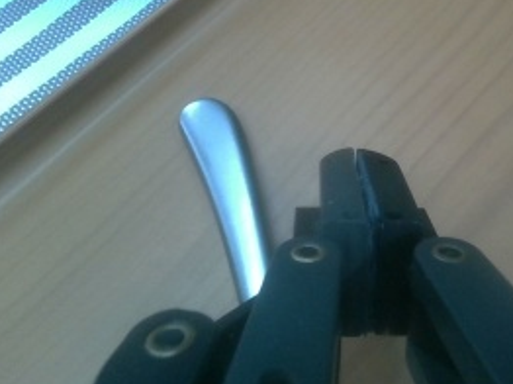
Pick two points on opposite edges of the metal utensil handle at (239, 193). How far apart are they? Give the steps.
Actual span ≈ 1.4 cm
Edges: (212, 203), (255, 188)
Apparent span = √((255 − 212)² + (203 − 188)²) = 46 px
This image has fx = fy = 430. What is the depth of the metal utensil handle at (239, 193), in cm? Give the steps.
Depth = focal length × actual span ÷ apparent span = 430 × 1.4 ÷ 46 = 13.1 cm
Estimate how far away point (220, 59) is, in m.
0.154
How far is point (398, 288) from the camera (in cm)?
7.5
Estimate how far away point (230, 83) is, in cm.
14.9
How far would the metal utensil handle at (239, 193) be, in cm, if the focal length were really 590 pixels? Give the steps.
Depth = focal length × actual span ÷ apparent span = 590 × 1.4 ÷ 46 = 18.0 cm
